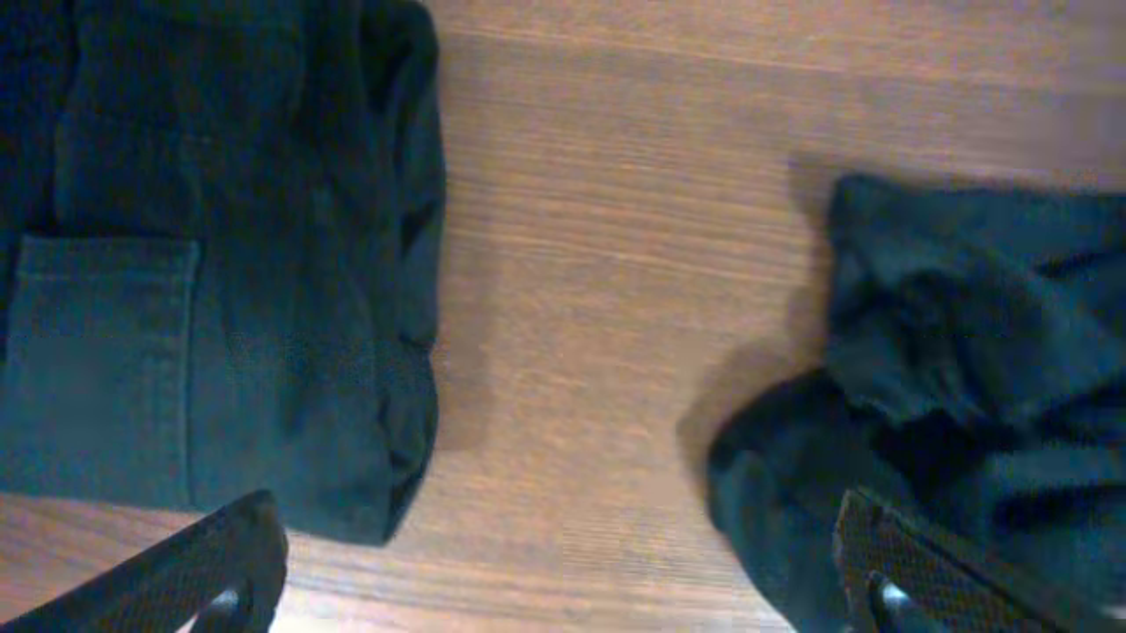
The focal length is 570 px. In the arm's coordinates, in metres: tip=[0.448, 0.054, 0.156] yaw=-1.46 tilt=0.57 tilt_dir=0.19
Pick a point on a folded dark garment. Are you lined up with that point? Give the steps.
Folded dark garment: at (213, 264)
Where the gripper would land: (579, 432)
Offset right in the picture ~ -0.114 m
Offset up in the picture ~ 0.058 m
Picture right, in the arm's axes = (cos(yaw), sin(yaw)) = (cos(-1.46), sin(-1.46)) = (0.111, -0.994)
Picture up, in the arm's axes = (-sin(yaw), cos(yaw)) = (0.994, 0.111)
Move = offset right * picture right + offset up * picture up = -0.114 * (0.111, -0.994) + 0.058 * (0.994, 0.111) = (0.045, 0.120) m
Goal = tip + move = (0.448, 0.054) + (0.045, 0.120) = (0.493, 0.174) m
Length of the move = sqrt(0.045**2 + 0.120**2) = 0.128 m
Lined up (within 0.02 m)? 0.128 >= 0.02, so no
